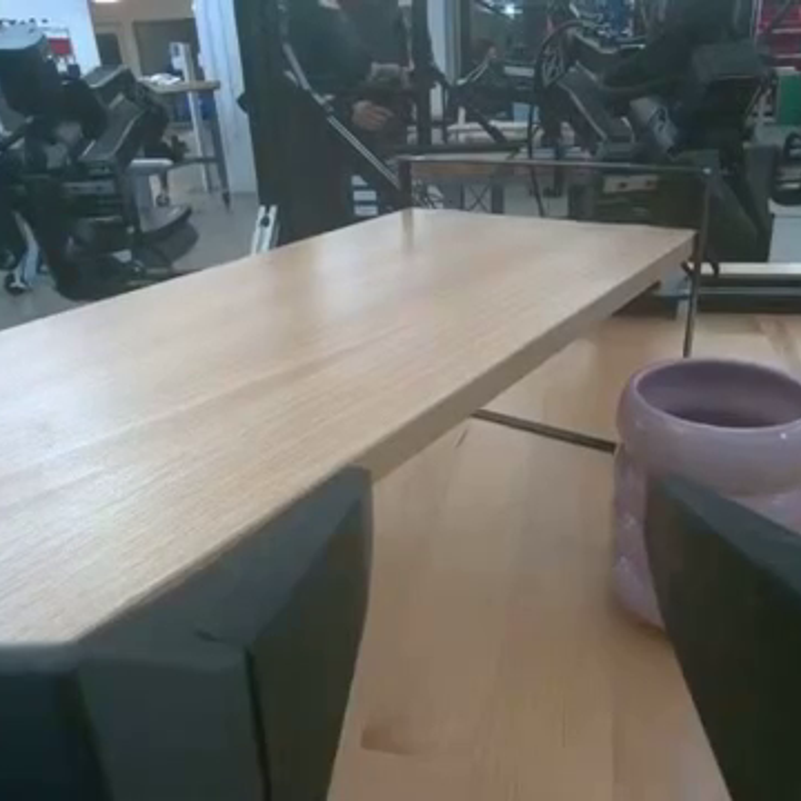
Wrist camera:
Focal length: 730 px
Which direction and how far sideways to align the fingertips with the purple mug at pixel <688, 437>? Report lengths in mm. 90 mm right.
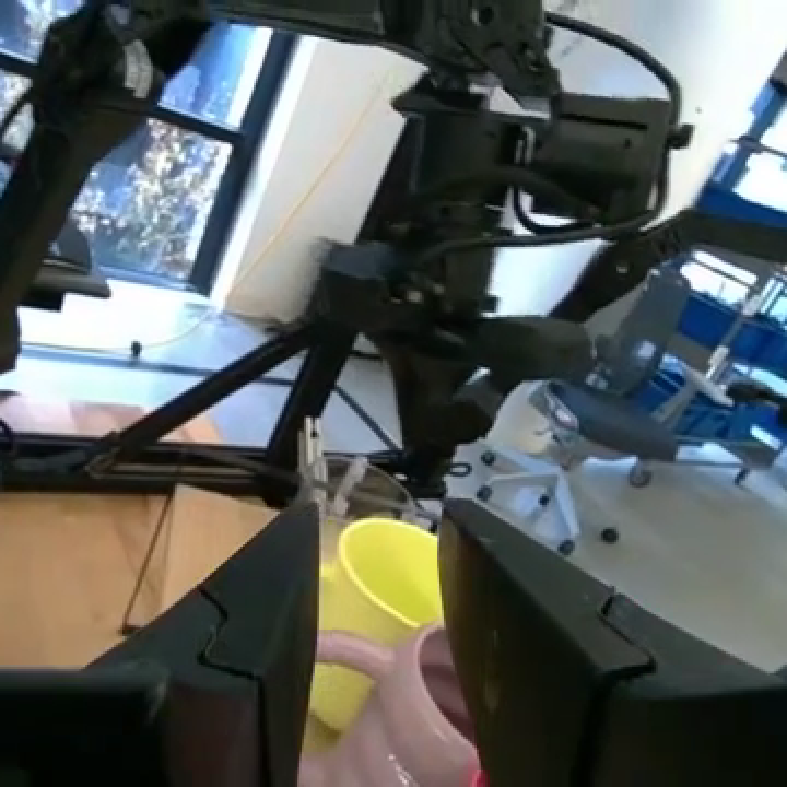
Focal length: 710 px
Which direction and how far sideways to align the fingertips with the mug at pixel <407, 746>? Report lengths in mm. 28 mm right.
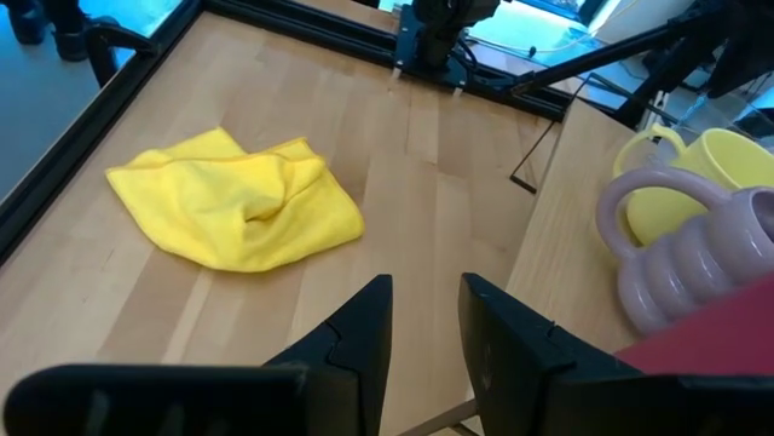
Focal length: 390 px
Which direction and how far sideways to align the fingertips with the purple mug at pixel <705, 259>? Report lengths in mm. 180 mm right.
